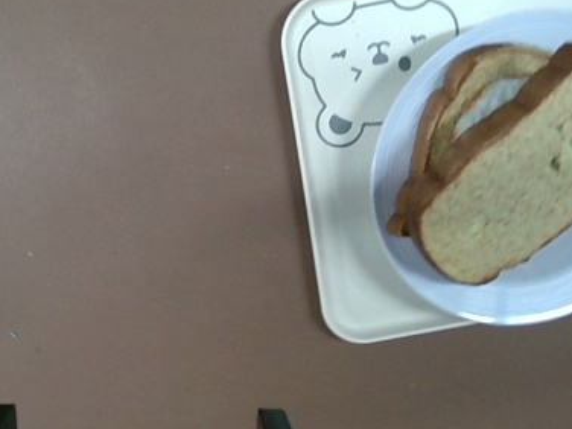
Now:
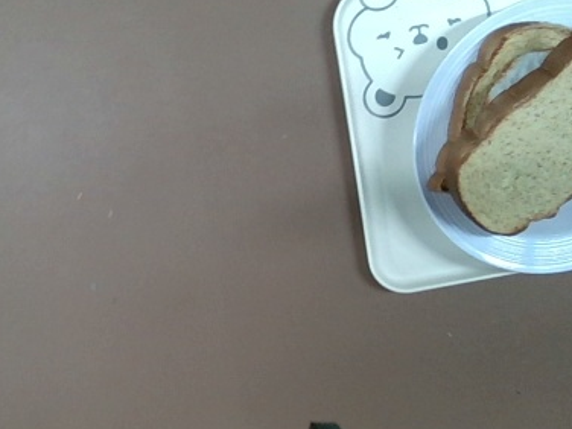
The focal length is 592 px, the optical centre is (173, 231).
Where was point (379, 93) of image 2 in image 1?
[334, 119]
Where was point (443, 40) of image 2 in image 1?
[406, 60]
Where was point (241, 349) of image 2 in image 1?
[180, 403]
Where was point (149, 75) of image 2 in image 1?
[71, 96]
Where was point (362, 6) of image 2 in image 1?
[315, 20]
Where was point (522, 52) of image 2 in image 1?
[494, 79]
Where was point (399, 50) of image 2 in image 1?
[356, 71]
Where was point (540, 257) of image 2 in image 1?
[512, 307]
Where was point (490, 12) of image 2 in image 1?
[459, 30]
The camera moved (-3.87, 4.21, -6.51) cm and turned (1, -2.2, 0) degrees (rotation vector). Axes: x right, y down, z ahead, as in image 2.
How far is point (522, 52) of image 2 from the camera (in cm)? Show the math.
Same point in image 1: (494, 79)
Lens distortion: small
Corrected for the turn = (494, 79) rotated by (-1, 2.2, 0) degrees = (523, 87)
Disparity in y = 87 - 52 = 35 px
Pixels from centre = 87 - 231 = -144 px
Depth = (focal length * move down - pixels from centre * move ahead) / disparity = (592 * 4.21 - (-144) * (-6.51)) / 35 = (2492.32 - 937.44) / 35 = 1554.88 / 35 = 44.4 cm
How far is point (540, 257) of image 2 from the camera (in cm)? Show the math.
Same point in image 1: (512, 307)
Lens distortion: small
Corrected for the turn = (512, 307) rotated by (-1, 2.2, 0) degrees = (544, 319)
Disparity in y = 319 - 257 = 62 px
Pixels from centre = 319 - 231 = 88 px
Depth = (focal length * move down - pixels from centre * move ahead) / disparity = (592 * 4.21 - 88 * (-6.51)) / 62 = (2492.32 - (-572.88)) / 62 = 3065.2 / 62 = 49.4 cm
